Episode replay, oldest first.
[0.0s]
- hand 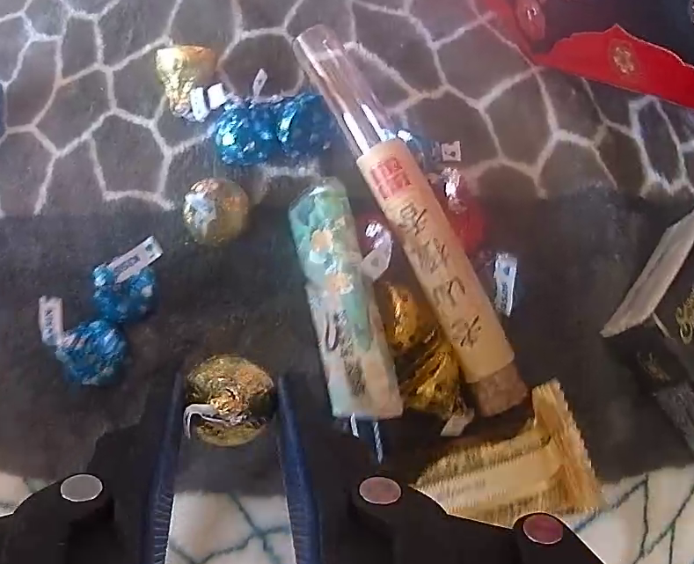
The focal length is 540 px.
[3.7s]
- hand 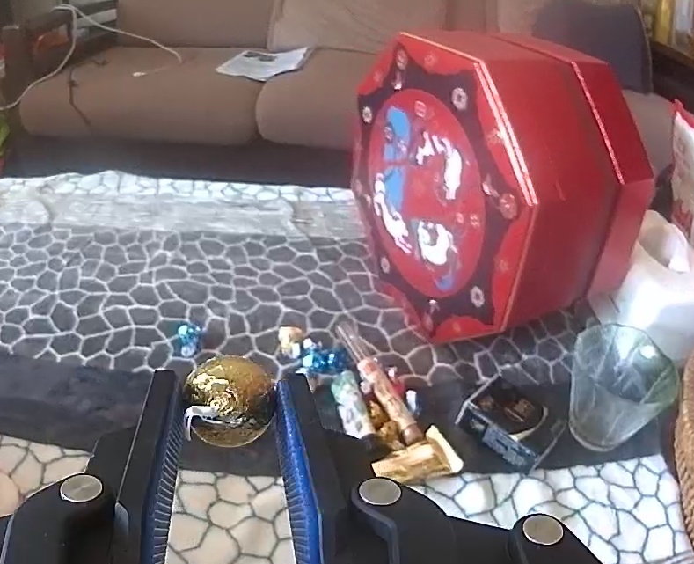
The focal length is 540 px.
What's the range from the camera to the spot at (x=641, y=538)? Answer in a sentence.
The camera is separated from the spot at (x=641, y=538) by 13.0 inches.

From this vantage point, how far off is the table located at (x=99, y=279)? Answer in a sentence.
The depth of the table located at (x=99, y=279) is 20.9 inches.

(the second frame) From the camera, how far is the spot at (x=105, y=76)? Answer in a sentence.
The distance between the lens and the spot at (x=105, y=76) is 45.3 inches.

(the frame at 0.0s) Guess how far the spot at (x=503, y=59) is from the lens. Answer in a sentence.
The camera sees the spot at (x=503, y=59) at a depth of 7.3 inches.

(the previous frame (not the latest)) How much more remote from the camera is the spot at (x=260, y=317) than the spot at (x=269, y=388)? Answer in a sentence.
Depth-wise, the spot at (x=260, y=317) exceeds the spot at (x=269, y=388) by 1.7 inches.

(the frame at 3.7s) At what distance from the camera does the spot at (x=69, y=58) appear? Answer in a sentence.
The z-distance from the camera to the spot at (x=69, y=58) is 49.3 inches.

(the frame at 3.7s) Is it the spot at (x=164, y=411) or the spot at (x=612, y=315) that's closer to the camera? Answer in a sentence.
Of the spot at (x=164, y=411) and the spot at (x=612, y=315), the one in front from the camera's view is the spot at (x=164, y=411).

